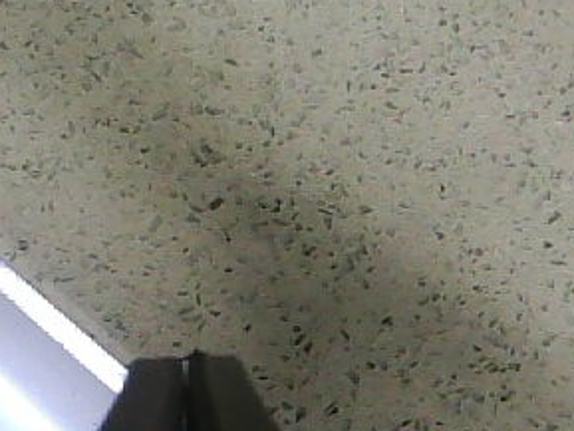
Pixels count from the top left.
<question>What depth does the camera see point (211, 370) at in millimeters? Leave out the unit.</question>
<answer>108</answer>
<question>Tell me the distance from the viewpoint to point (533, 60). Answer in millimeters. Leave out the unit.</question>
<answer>263</answer>
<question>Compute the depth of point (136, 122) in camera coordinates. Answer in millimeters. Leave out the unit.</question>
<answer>237</answer>
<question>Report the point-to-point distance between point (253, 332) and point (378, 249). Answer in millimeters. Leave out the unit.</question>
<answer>37</answer>
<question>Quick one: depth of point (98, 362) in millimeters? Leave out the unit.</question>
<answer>226</answer>
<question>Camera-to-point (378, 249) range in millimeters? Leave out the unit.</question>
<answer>236</answer>
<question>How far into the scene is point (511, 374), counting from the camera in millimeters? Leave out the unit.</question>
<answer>230</answer>
